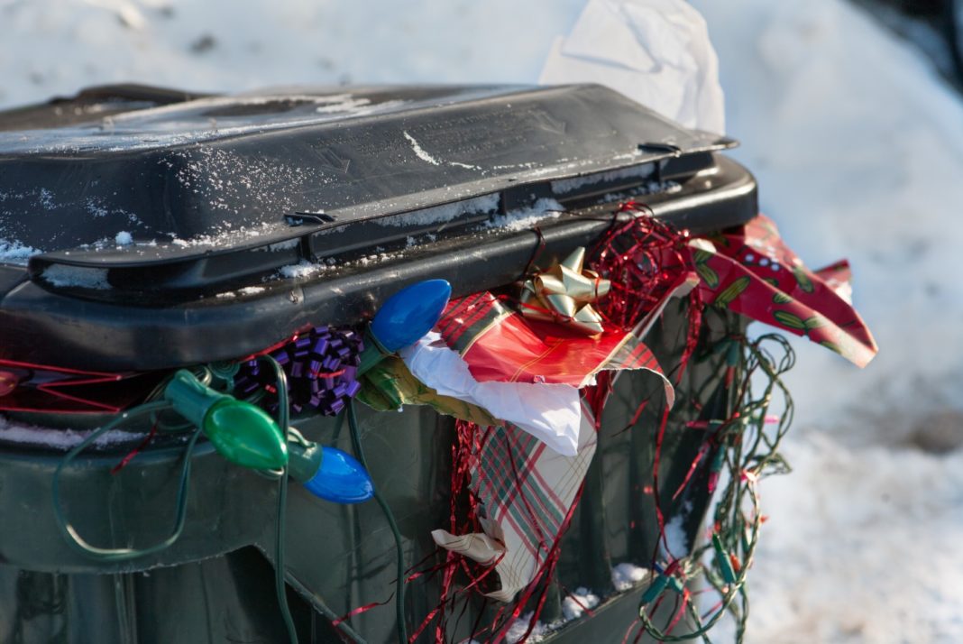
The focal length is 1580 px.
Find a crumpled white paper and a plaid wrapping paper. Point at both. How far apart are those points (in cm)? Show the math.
Crumpled white paper: pixel (500, 397), depth ≈ 99.6 cm
Plaid wrapping paper: pixel (520, 502), depth ≈ 107.8 cm
Gap in the image plane ≈ 7.7 cm
Depth gap = 107.8 - 99.6 = 8.2 cm
Distance = sqrt(gap in the image plane^2 + depth gap^2) = sqrt(7.7^2 + 8.2^2) = 11.2 cm
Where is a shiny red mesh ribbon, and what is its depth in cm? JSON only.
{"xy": [645, 272], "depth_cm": 116.4}
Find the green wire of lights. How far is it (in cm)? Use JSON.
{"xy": [737, 492], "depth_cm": 131.6}
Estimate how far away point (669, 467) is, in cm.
128.5
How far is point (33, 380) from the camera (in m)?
0.966
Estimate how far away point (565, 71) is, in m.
1.698
